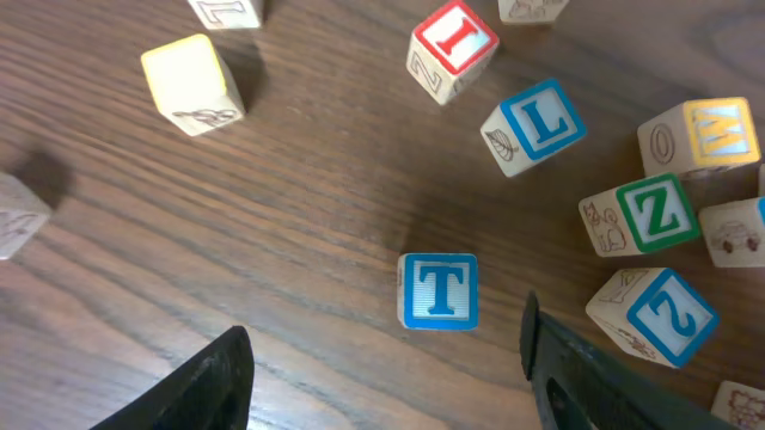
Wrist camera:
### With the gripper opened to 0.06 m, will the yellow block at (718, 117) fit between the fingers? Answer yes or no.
yes

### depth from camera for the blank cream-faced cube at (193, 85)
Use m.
Depth: 0.166 m.

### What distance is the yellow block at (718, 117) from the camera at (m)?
Close to 0.169 m.

